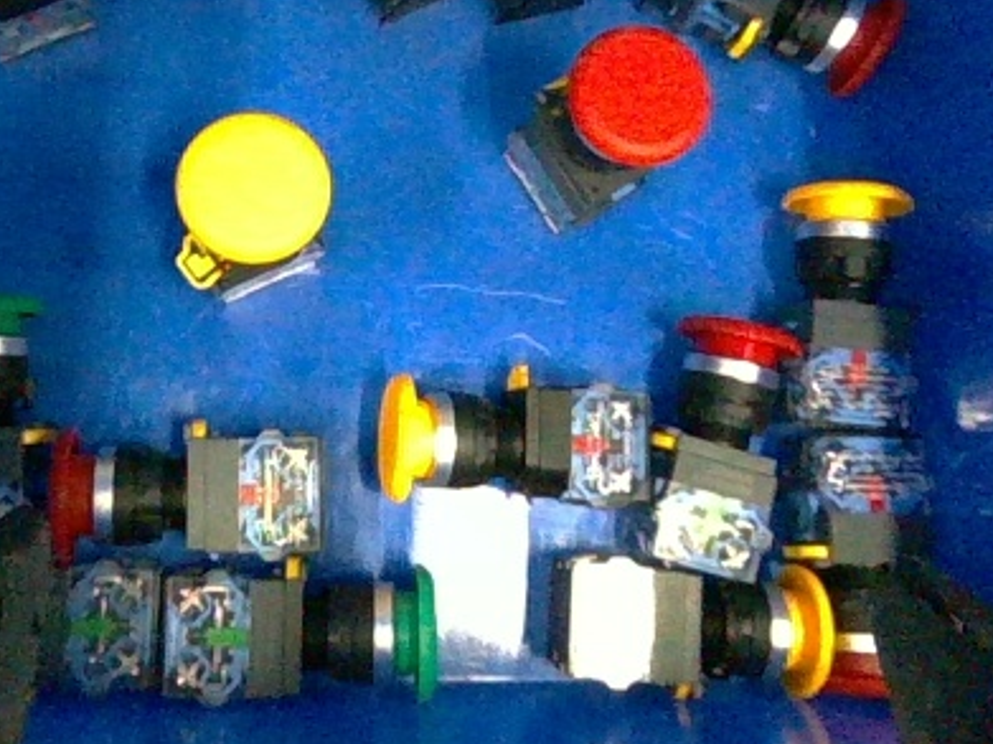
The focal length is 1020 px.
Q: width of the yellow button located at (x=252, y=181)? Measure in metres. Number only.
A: 0.039
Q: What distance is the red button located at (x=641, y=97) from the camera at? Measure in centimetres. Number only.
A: 26.1
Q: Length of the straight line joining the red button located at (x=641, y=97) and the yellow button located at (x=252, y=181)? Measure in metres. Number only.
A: 0.102
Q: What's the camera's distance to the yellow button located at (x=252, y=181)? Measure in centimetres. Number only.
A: 25.0
